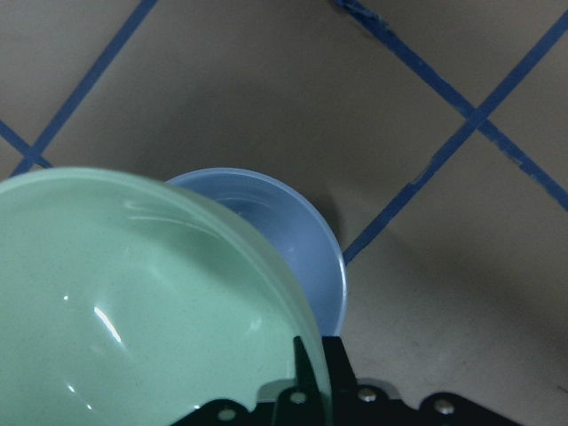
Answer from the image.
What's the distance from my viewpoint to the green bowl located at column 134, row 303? 188 millimetres
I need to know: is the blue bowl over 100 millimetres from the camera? Yes
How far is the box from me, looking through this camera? No box visible
